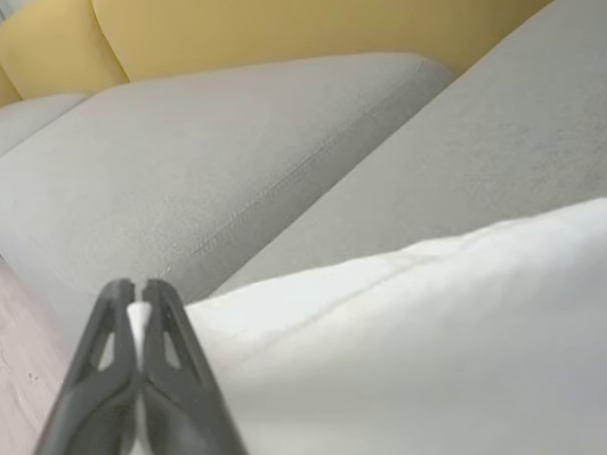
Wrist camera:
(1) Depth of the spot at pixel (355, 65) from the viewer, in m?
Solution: 0.795m.
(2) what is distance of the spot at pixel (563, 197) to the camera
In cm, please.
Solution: 36.0cm.
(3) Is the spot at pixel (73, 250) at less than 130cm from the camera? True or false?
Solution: True.
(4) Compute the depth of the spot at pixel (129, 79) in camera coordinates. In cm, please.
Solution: 154.9cm.
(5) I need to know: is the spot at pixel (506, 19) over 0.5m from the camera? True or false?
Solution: True.
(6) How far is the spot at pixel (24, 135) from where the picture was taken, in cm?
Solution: 146.9cm.
